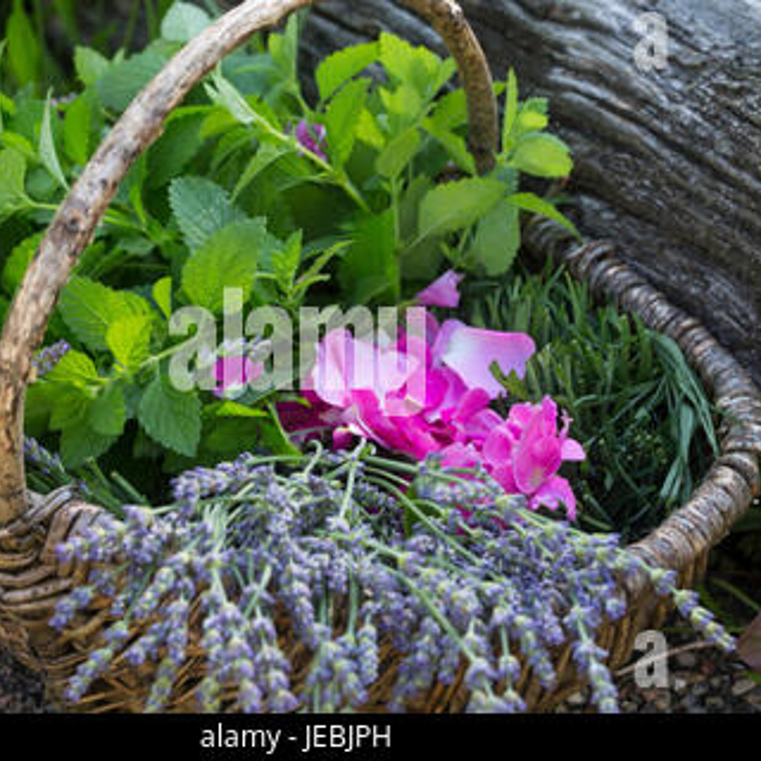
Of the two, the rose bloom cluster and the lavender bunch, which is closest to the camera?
The lavender bunch is closer to the camera.
